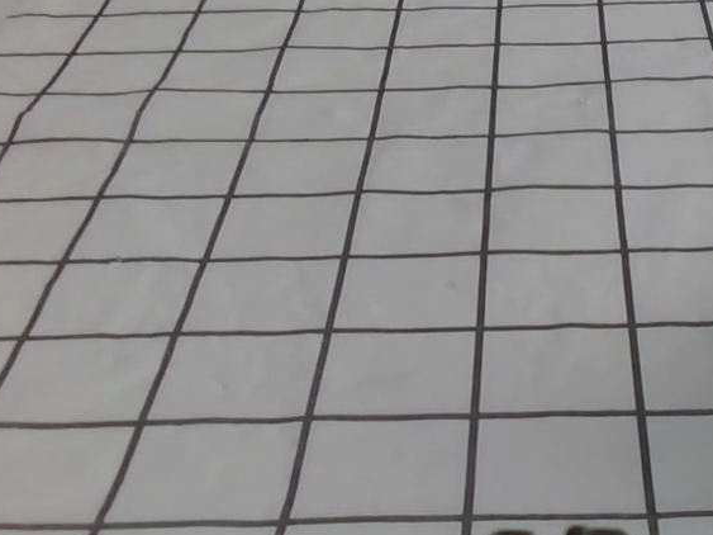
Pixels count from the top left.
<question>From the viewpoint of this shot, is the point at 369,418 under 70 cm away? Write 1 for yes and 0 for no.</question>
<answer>1</answer>
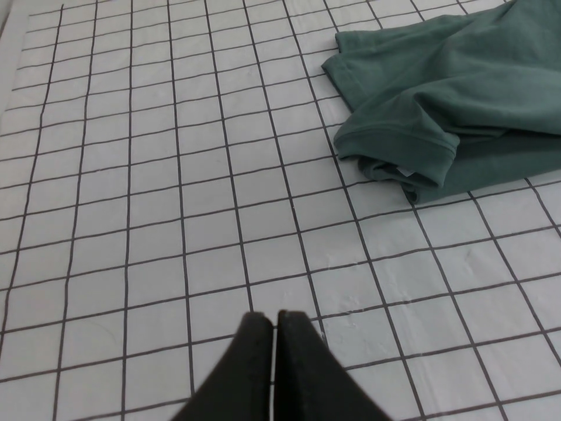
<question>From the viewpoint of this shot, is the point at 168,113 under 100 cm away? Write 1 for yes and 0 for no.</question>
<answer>1</answer>
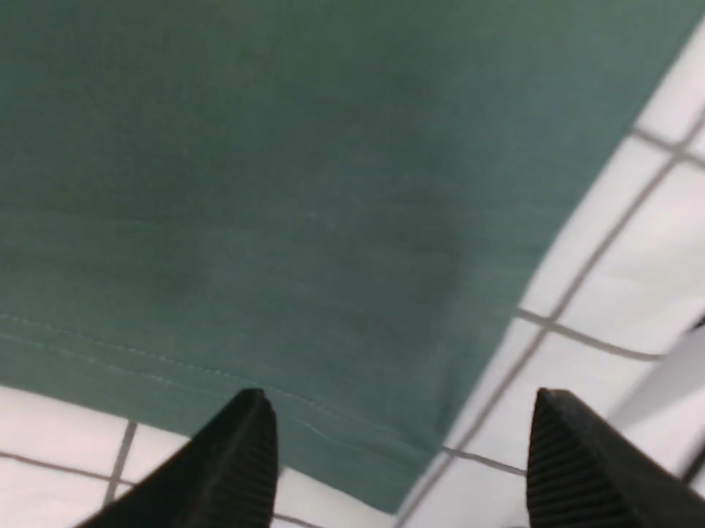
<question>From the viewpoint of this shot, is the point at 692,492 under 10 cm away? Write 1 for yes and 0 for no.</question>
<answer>1</answer>
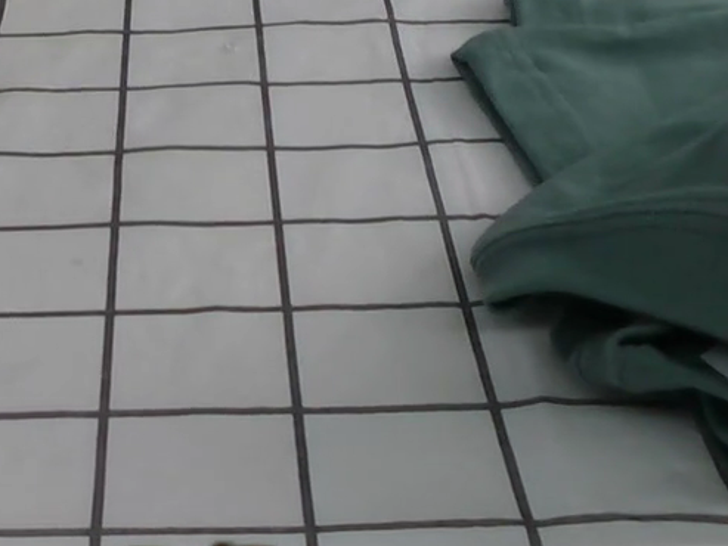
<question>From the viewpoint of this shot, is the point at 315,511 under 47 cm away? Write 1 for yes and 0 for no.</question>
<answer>1</answer>
